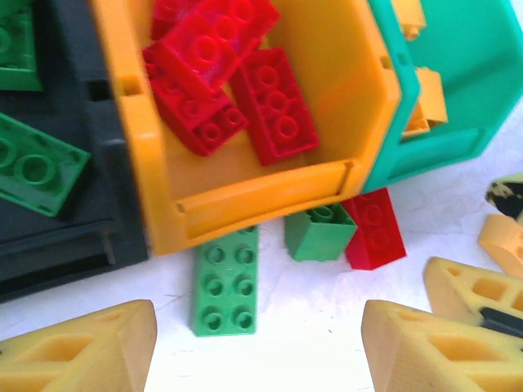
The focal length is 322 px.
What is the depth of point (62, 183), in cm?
14.3
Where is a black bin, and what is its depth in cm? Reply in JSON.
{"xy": [74, 240], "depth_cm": 11.9}
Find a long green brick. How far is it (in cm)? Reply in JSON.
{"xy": [222, 282], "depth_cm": 16.0}
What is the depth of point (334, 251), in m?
0.19
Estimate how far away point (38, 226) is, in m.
0.15
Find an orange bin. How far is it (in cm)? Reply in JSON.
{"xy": [246, 192], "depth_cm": 14.7}
